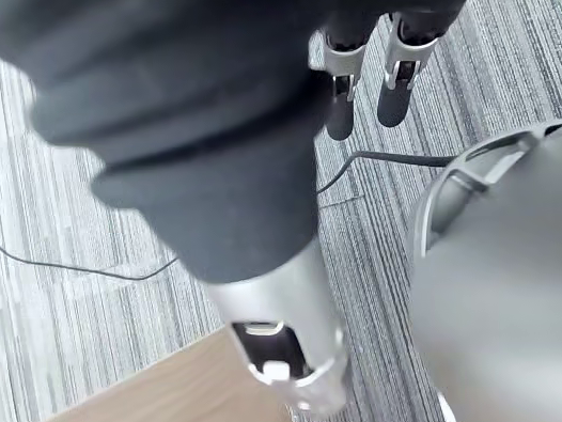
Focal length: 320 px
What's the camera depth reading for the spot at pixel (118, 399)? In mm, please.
In this image, the depth of the spot at pixel (118, 399) is roughly 395 millimetres.
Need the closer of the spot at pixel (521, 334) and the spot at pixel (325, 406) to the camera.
When the spot at pixel (521, 334) and the spot at pixel (325, 406) are compared by distance to the camera, the closer is the spot at pixel (521, 334).
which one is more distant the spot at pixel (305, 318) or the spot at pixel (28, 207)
Depth comparison of the spot at pixel (305, 318) and the spot at pixel (28, 207): the farther is the spot at pixel (28, 207).
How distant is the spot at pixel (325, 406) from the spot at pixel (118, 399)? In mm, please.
The 3D distance between the spot at pixel (118, 399) and the spot at pixel (325, 406) comes to 393 millimetres.
